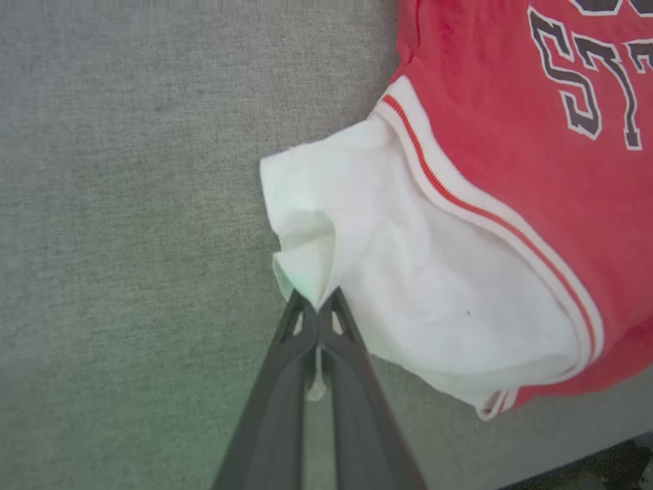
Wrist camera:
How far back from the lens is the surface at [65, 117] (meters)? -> 0.121
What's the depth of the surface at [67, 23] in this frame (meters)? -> 0.126
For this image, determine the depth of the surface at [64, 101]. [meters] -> 0.122
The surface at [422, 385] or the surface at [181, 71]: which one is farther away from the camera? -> surface at [422, 385]
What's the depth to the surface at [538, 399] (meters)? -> 0.163
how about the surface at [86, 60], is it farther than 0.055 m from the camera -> Yes.
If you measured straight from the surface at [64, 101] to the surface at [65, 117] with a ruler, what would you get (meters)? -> 0.007
